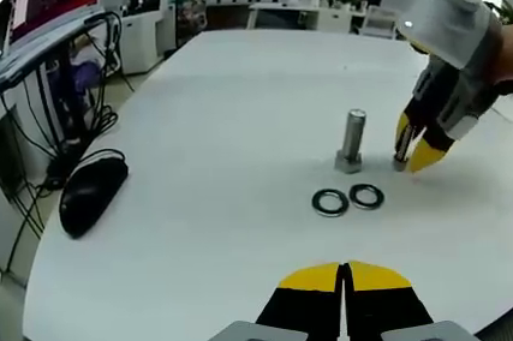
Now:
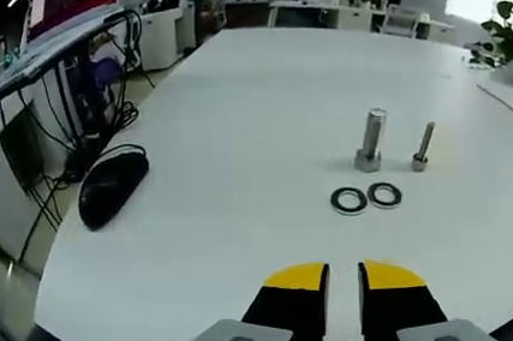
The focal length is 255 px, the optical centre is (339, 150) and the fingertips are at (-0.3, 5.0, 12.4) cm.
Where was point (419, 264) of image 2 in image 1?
[402, 266]
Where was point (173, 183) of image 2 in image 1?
[154, 187]
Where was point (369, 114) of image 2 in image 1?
[349, 115]
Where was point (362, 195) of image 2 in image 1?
[343, 197]
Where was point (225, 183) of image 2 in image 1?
[205, 187]
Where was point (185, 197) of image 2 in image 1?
[165, 203]
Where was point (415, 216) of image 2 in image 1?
[397, 218]
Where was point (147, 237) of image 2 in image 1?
[128, 244]
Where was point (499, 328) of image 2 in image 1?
[483, 329]
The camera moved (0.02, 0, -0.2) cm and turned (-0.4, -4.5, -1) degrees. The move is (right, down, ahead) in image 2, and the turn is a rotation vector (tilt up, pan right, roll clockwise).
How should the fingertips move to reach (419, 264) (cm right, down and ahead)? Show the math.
In image 1: (402, 266)
Lens distortion: too large to triangulate
Estimated depth: about 19.1 cm
Right of the camera: about 6.8 cm
Down from the camera: about 9.6 cm
From the fingertips = (right, down, depth) - fingertips = (6.8, 9.6, 19.1) - (-0.3, 5.0, 12.4) = (7.1, 4.6, 6.7) cm
Would the fingertips close on that exact spot? no
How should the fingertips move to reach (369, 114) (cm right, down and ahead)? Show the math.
In image 1: (349, 115)
Lens distortion: small
Corrected for the turn = (349, 115) rotated by (0.4, 4.5, 1) degrees = (370, 113)
Parallax in x = 370 - 369 = 1 px, too small to triangulate
Estimated depth: about 25.9 cm
Right of the camera = (x - centre x) * depth / focal length = (369 - 339) * 25.9 / 255 = 3.0 cm
Down from the camera = (y - centre y) * depth / focal length = (114 - 150) * 25.9 / 255 = -3.7 cm
From the fingertips = (right, down, depth) - fingertips = (3.0, -3.7, 25.9) - (-0.3, 5.0, 12.4) = (3.3, -8.7, 13.5) cm
Would the fingertips close on that exact spot? no
